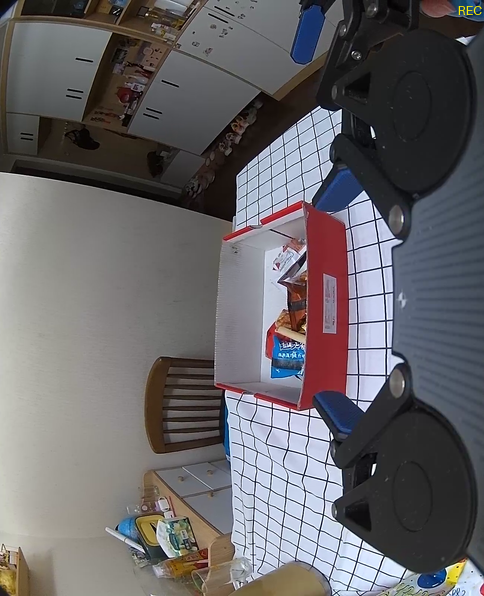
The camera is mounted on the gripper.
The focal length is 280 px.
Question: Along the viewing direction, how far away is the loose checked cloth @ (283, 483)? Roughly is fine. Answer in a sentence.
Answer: The camera is 18 inches from the loose checked cloth @ (283, 483).

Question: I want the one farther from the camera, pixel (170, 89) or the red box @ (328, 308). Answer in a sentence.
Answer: It's pixel (170, 89).

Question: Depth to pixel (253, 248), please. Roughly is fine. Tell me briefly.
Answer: 22 inches or so.

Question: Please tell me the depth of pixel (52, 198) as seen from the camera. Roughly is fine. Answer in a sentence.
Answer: I'd say 38 inches.

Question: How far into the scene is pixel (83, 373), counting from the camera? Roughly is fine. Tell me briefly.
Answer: 38 inches or so.

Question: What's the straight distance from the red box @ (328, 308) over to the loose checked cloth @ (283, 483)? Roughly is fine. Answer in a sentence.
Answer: It's about 14 inches.

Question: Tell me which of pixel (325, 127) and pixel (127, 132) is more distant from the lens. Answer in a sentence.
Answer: Pixel (127, 132), it's more distant.

